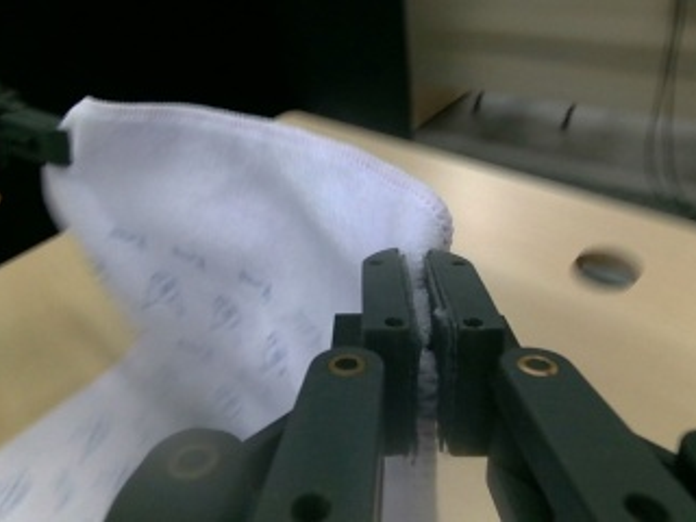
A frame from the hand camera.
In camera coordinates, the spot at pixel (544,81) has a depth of 145.0 centimeters.
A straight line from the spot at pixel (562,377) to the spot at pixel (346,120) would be 138.3 centimeters long.
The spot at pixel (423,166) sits 55.3 centimeters from the camera.
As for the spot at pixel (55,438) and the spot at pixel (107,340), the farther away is the spot at pixel (107,340).
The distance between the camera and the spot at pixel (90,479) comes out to 33.1 centimeters.
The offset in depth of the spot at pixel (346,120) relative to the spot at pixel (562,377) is 131.5 centimeters.
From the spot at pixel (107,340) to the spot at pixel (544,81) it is 145.9 centimeters.
